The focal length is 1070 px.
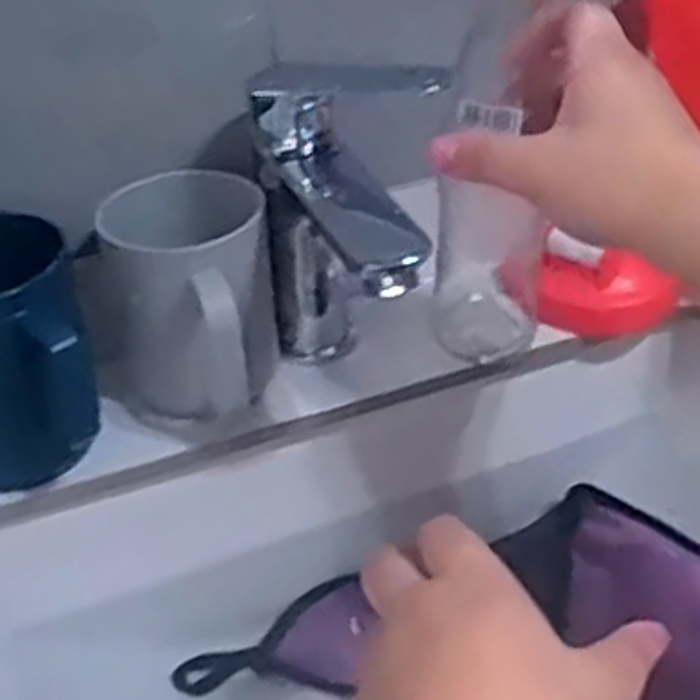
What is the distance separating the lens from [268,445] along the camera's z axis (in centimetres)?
56.7

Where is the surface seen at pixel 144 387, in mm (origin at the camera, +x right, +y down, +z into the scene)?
(-107, 19, 564)

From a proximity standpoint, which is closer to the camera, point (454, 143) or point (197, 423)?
point (454, 143)

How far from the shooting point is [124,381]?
22.34 inches

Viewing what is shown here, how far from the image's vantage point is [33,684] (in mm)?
529

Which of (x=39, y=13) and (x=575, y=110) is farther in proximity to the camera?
(x=39, y=13)

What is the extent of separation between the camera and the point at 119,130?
58.9 centimetres

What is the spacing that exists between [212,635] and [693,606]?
249 mm

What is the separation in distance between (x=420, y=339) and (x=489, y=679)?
25.7 cm

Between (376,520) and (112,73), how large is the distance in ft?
0.940

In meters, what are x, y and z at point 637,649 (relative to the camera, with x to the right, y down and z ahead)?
(0.109, 0.113, 0.415)

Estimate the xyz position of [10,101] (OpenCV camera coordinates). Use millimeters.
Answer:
(-185, -135, 578)

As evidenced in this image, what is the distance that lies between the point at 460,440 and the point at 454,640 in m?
0.247

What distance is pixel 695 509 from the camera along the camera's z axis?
61.0 centimetres

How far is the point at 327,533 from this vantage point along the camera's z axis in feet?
1.992

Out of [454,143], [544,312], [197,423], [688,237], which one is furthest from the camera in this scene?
[544,312]

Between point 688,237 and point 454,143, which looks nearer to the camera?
point 688,237

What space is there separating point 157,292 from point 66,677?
0.193 metres

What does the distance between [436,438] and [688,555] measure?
14.6cm

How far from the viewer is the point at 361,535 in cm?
61.0

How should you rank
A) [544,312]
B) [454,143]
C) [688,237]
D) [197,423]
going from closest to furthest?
1. [688,237]
2. [454,143]
3. [197,423]
4. [544,312]

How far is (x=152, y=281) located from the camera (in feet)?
1.696

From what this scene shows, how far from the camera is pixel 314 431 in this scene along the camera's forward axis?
0.565 m
